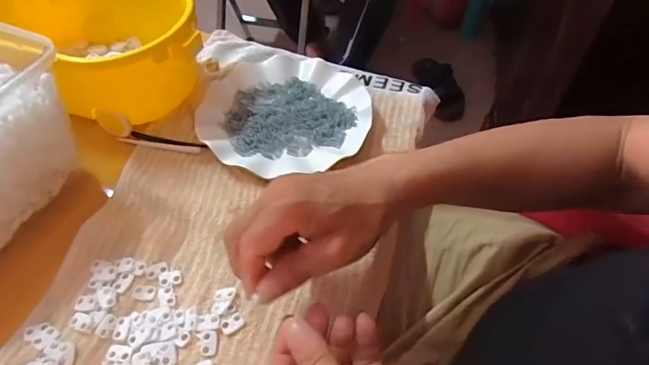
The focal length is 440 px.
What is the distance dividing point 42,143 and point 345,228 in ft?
0.91

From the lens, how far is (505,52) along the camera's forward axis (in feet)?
6.02

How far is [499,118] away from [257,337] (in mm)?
1084

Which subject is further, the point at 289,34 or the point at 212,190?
the point at 289,34

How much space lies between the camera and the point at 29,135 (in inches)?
14.19

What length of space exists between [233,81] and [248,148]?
10.4cm

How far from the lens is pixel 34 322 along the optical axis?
0.35m

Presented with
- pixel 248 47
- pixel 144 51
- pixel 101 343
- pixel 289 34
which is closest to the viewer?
pixel 101 343

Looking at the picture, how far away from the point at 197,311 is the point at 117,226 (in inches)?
4.78

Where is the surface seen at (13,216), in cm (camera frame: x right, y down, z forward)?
(-26.7, 2.9, 38.2)

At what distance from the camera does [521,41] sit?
180.6cm

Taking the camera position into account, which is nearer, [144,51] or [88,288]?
[88,288]

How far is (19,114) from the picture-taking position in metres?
0.34

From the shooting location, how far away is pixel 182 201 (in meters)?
0.42

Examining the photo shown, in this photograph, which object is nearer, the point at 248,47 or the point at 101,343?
the point at 101,343

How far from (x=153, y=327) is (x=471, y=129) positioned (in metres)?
1.17

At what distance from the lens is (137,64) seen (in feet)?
1.38

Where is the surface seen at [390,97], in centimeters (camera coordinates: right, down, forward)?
(8.0, -10.4, 53.9)

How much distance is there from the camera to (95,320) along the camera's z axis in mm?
354

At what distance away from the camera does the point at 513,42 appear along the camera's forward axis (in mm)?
1812

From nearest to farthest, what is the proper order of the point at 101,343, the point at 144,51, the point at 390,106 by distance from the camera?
the point at 101,343 < the point at 144,51 < the point at 390,106

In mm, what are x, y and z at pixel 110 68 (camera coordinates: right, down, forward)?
(-199, -106, 413)

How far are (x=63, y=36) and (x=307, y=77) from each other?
1.059 feet
